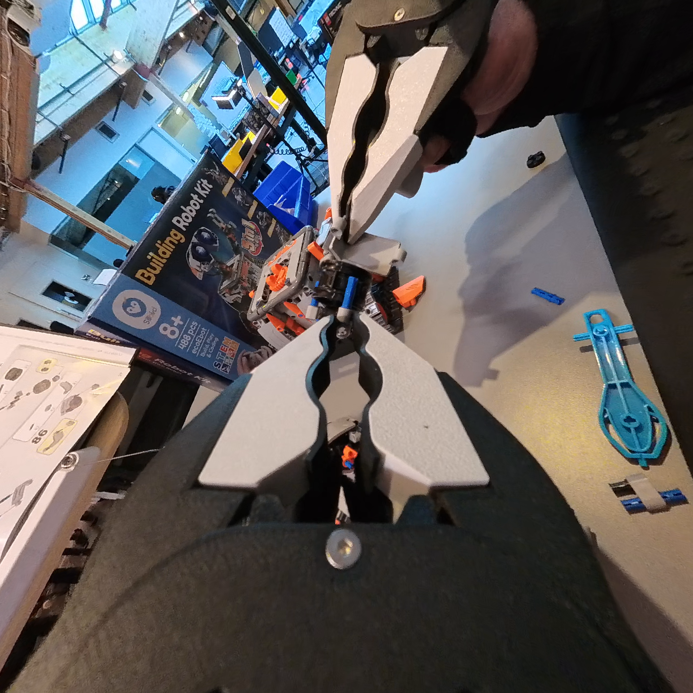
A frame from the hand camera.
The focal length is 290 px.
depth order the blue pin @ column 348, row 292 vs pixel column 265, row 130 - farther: Pixel column 265, row 130
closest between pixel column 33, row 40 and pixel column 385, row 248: Pixel column 385, row 248
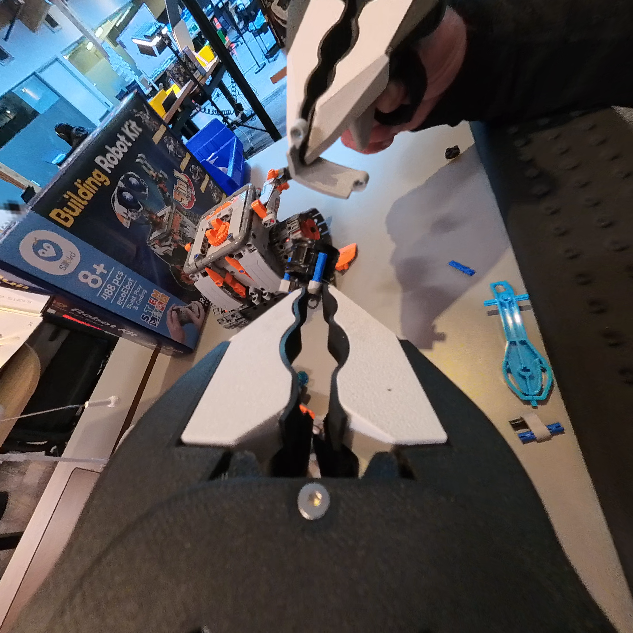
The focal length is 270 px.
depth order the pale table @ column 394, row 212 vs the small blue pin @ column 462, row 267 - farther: The pale table
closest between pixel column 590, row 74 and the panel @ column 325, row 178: The panel @ column 325, row 178
